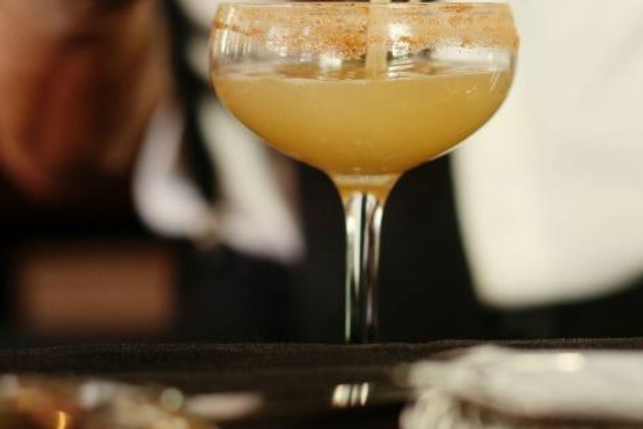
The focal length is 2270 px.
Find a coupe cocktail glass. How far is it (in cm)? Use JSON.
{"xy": [363, 99], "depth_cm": 71.4}
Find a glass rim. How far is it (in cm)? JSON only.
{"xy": [368, 22], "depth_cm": 70.3}
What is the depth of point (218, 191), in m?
1.02
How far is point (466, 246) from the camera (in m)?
0.98
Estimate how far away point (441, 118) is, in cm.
72.8
